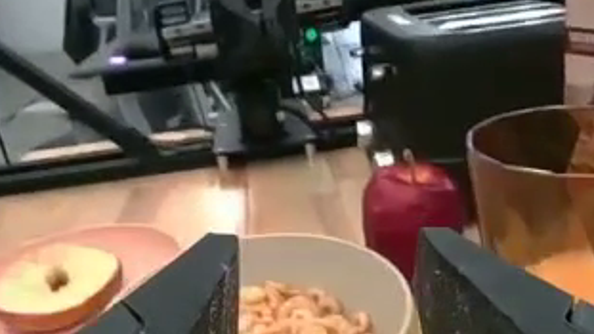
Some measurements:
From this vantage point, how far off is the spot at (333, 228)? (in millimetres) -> 569mm.
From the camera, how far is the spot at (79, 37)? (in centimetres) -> 432.6cm.
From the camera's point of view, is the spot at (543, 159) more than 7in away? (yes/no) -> Yes.
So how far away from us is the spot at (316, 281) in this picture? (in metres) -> 0.402m.
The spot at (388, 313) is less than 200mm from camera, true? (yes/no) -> No.
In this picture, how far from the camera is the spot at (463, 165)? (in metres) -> 0.525m.
